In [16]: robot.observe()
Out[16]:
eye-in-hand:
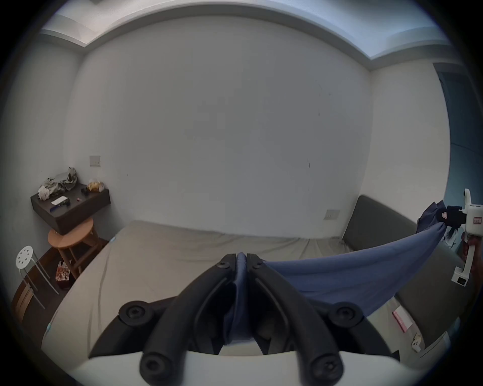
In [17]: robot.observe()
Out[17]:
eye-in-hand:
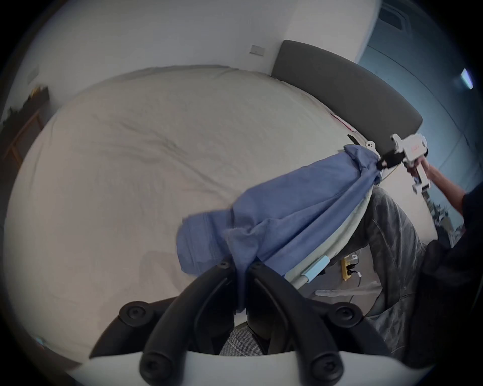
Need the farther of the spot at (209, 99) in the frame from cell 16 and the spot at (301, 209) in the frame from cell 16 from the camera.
spot at (301, 209) in the frame from cell 16
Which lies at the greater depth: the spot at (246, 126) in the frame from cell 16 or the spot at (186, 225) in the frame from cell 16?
spot at (186, 225) in the frame from cell 16
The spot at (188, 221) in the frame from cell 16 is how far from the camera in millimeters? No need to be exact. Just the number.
1040
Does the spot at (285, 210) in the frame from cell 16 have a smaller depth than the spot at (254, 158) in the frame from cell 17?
No
